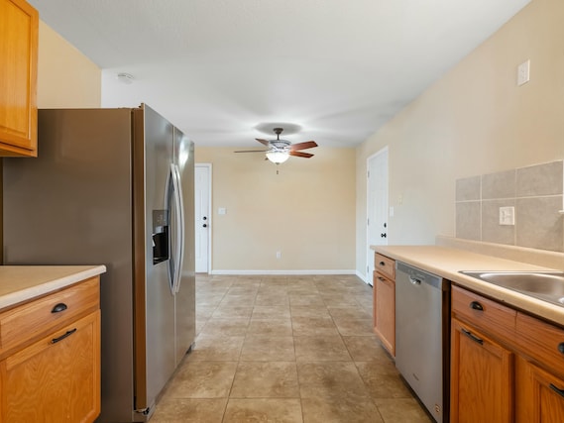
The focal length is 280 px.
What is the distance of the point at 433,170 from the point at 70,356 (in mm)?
2846

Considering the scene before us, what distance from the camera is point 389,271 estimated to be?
80.5 inches

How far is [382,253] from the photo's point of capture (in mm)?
2134

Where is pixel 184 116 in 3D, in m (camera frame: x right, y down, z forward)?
(-1.20, -1.18, 3.48)

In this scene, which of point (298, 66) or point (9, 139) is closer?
point (9, 139)

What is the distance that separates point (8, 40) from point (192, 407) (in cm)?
212

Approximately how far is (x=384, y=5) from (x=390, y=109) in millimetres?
1733

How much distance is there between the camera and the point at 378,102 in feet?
9.84

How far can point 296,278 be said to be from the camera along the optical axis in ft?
16.1

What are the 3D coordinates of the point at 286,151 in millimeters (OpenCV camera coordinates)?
(70, -830, 3845)

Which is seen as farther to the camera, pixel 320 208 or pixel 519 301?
pixel 320 208

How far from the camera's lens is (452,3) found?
1.56 meters

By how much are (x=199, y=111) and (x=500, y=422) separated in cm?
348

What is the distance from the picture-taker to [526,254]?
151 centimetres

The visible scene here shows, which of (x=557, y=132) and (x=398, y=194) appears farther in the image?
(x=398, y=194)

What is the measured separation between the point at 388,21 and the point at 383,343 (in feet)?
7.44

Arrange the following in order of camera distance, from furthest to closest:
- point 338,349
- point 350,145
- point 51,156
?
point 350,145, point 338,349, point 51,156

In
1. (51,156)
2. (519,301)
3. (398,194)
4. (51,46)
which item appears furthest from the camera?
(398,194)

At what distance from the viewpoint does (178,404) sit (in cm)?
174

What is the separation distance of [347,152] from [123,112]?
4.28m

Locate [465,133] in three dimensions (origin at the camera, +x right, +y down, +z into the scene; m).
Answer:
(1.38, -0.59, 2.10)

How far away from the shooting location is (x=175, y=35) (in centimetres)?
188

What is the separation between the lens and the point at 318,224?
5232 mm
